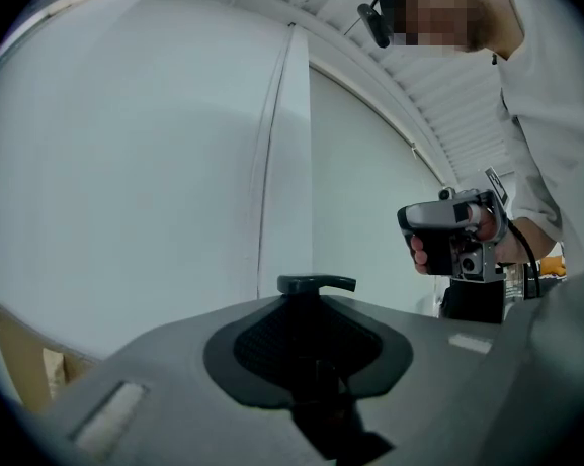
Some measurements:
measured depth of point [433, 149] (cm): 153.0
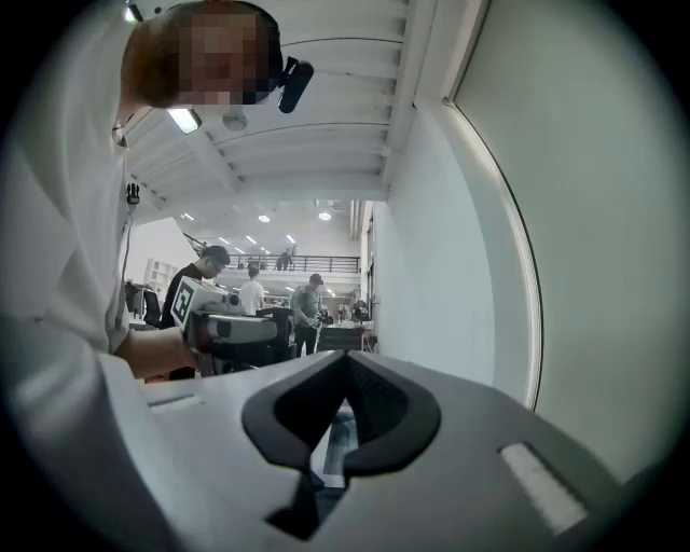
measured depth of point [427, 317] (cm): 83.5
